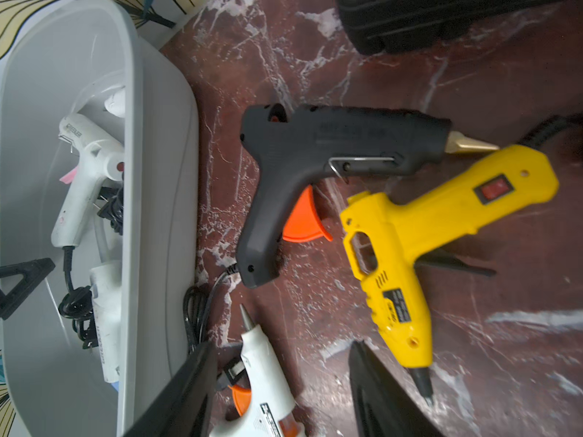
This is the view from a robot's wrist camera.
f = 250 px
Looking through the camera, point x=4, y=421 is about 55.1 cm away.
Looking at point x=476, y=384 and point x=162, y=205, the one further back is point x=162, y=205.
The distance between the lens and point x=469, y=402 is 16.9 cm.
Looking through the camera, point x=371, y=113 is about 16.3 cm away.
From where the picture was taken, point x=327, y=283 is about 21.1 cm away.
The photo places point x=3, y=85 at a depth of 30.7 cm.
